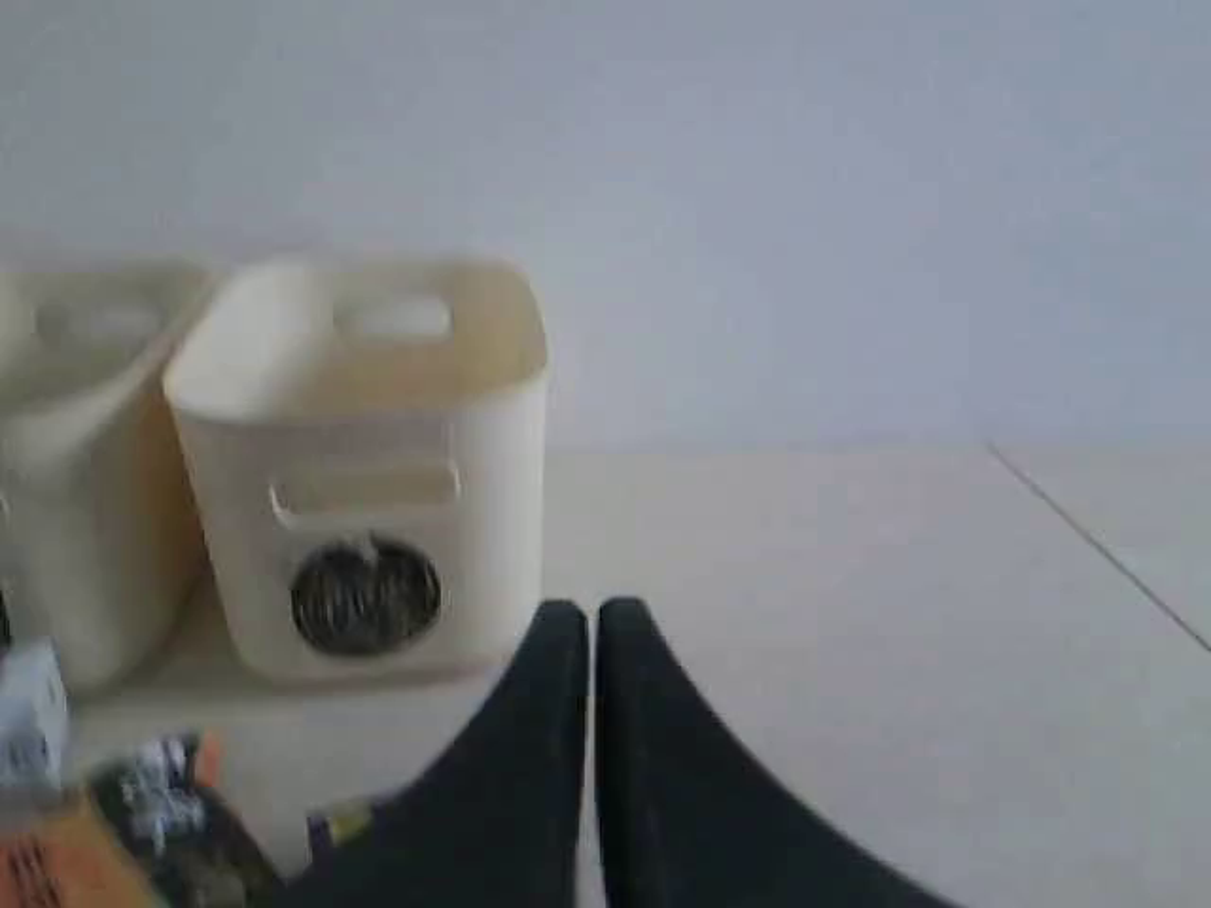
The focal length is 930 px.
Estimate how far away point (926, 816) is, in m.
0.390
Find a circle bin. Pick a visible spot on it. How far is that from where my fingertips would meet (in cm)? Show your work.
Where the fingertips would meet: pixel (597, 661), depth ≈ 12.0 cm
Circle bin: pixel (385, 543), depth ≈ 42.5 cm
Forward = object depth - fingertip depth = 42.5 - 12.0 = 30.5 cm
Right of the fingertips ≈ -9.8 cm
Down from the fingertips ≈ 2.7 cm
Distance = sqrt(forward^2 + right^2 + down^2) = sqrt(30.5^2 + (-9.8)^2 + 2.7^2) = 32.1 cm
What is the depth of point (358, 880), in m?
0.061
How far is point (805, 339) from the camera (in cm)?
66.8
